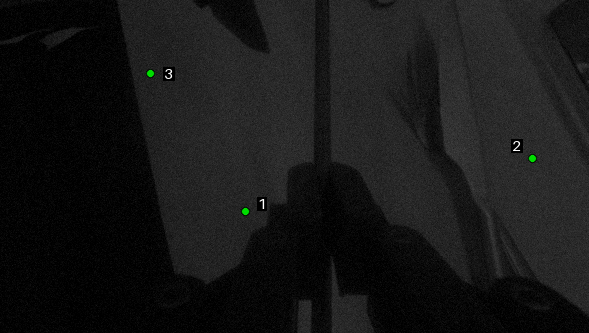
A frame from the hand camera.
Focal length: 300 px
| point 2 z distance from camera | 0.178 m |
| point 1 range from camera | 0.161 m |
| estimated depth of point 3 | 0.174 m |
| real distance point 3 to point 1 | 0.097 m |
